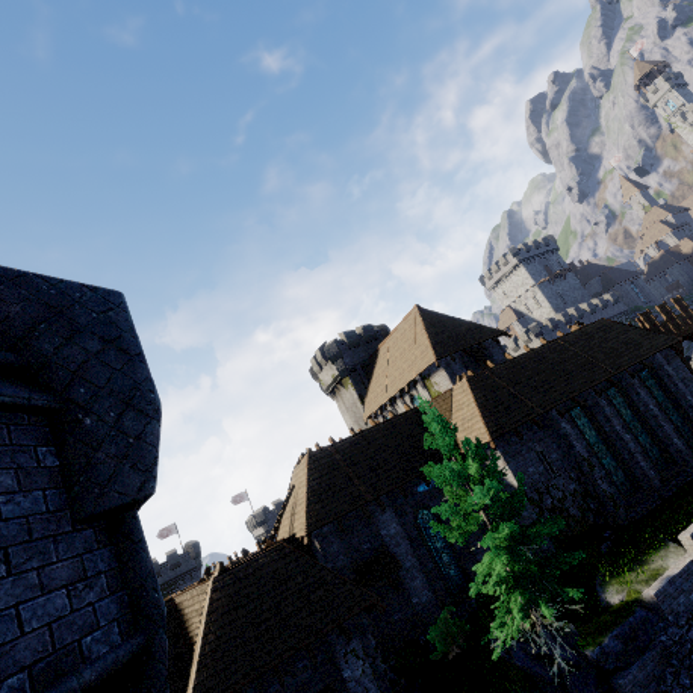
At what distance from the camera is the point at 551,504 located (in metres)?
23.3

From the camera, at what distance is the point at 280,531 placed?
27242 mm

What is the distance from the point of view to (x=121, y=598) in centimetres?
342

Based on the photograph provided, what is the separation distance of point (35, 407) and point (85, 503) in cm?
74

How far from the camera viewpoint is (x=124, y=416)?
12.3 feet

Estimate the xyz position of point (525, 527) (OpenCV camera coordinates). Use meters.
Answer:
(6.46, 6.44, 18.50)

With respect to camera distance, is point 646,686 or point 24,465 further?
point 646,686

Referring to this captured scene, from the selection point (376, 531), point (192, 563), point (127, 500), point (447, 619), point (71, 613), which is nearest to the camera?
point (71, 613)

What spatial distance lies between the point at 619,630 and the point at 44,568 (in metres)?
19.7

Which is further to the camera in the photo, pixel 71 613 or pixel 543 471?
pixel 543 471

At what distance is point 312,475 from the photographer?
24.3 meters

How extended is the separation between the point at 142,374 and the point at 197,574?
6880 centimetres

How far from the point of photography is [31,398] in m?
3.27

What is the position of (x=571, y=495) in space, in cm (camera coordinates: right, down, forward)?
(1045, 683, 2380)

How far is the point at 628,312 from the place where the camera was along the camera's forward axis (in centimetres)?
8089

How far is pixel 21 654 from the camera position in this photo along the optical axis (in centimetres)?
257

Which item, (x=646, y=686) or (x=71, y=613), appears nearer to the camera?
(x=71, y=613)

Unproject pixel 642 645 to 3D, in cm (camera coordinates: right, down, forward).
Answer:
(962, 964, 1717)

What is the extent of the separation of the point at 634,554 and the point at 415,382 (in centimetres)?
1945

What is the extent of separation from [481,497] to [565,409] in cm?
1064

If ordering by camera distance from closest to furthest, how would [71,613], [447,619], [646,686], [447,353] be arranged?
1. [71,613]
2. [646,686]
3. [447,619]
4. [447,353]

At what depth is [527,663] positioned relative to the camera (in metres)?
17.3

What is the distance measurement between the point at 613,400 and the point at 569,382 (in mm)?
2799
